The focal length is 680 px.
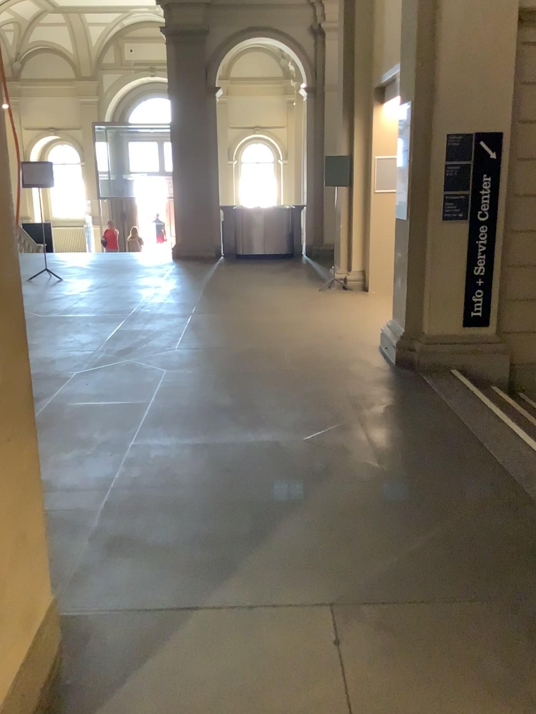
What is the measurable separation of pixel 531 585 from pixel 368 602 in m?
0.64

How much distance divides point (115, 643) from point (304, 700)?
67 cm

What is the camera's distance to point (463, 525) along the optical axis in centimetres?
304

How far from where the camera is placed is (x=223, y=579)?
267 centimetres

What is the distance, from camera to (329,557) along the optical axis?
9.20ft

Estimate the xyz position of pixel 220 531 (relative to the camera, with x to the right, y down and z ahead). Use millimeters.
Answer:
(-208, 769, 3024)

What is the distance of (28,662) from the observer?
6.39 feet

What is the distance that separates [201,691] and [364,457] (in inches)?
74.0

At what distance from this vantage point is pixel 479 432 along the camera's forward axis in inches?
162

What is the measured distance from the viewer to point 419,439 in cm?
402

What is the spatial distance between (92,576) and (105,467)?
1.05 m

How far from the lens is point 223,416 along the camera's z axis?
4442 mm

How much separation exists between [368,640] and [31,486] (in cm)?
121

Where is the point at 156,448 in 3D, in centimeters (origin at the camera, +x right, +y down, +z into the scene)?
(-64, 53, 395)

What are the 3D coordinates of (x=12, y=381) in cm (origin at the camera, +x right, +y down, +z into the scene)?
(-68, 7, 183)

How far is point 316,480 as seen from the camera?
350 centimetres

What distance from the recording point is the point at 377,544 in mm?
2893
